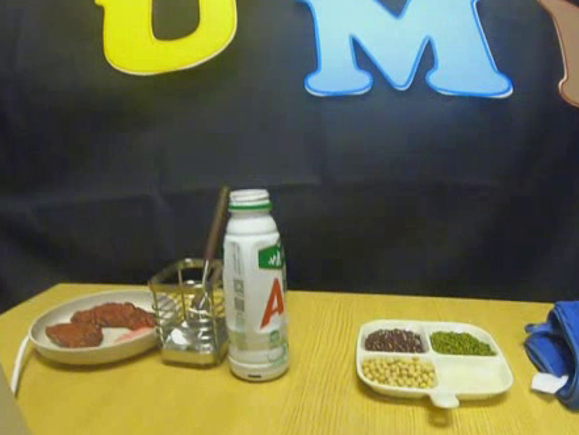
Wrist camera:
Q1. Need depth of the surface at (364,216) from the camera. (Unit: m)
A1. approx. 0.724 m

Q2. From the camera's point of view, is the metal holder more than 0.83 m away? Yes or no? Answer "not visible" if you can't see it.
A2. no

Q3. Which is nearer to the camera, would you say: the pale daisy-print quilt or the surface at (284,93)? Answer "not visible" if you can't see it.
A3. not visible

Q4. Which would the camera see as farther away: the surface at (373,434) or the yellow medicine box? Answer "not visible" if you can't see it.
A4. not visible

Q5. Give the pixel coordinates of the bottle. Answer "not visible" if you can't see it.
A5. (256,285)

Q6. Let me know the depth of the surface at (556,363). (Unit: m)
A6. approx. 0.361 m

